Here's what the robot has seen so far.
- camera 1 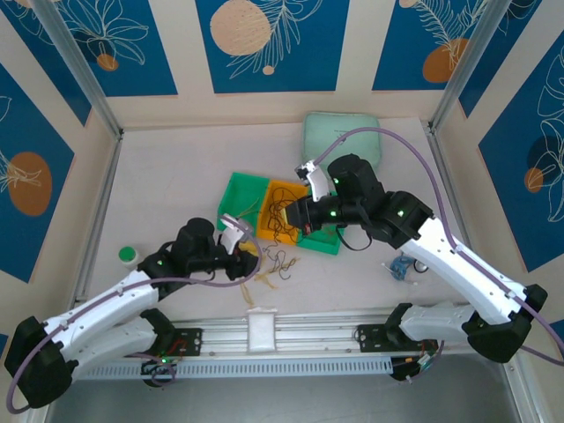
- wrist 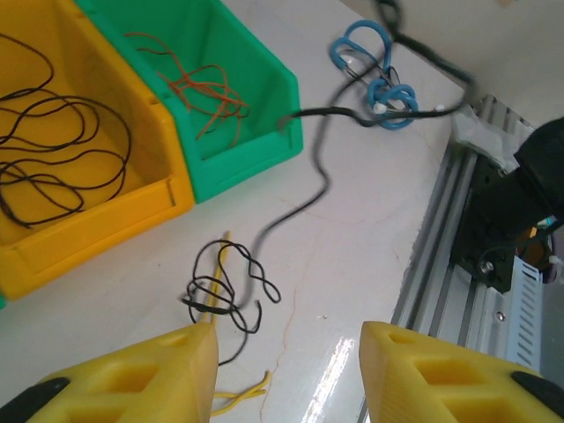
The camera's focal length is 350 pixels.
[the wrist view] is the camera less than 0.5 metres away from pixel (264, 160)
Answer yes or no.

Yes.

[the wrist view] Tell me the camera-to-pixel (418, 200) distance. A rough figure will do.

0.39 metres.

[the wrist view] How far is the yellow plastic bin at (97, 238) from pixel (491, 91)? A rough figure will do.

0.68 metres.

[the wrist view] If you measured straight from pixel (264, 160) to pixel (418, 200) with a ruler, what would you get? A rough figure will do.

0.20 metres.

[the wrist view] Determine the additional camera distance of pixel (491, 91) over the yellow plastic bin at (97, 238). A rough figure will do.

0.41 metres.

